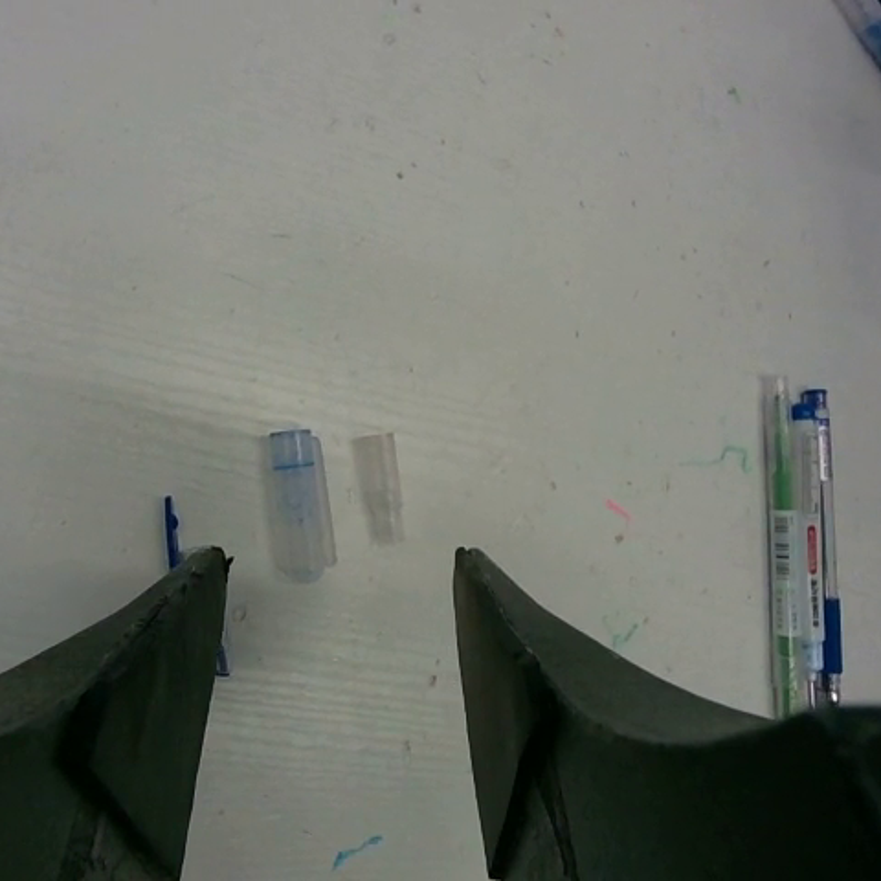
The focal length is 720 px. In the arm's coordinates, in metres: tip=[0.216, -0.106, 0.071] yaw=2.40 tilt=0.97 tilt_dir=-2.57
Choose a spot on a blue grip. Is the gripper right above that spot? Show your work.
Blue grip: at (832, 641)
Going straight down, the gripper lands at: (282, 546)
Offset right in the image ≈ 0.218 m
Offset up in the image ≈ -0.041 m
Image right, in the arm's axes = (cos(yaw), sin(yaw)) = (cos(2.40), sin(2.40)) = (-0.737, 0.675)
Image up, in the arm's axes = (-sin(yaw), cos(yaw)) = (-0.675, -0.737)
Move = offset right × image right + offset up × image up = 0.218 × (-0.737, 0.675) + (-0.041) × (-0.675, -0.737) = (-0.133, 0.177) m
Target = tip + move = (0.216, -0.106) + (-0.133, 0.177) = (0.083, 0.071) m
Length of the move = √((-0.133)² + 0.177²) = 0.221 m
Lined up (within 0.02 m)? 0.221 ≥ 0.02, so no
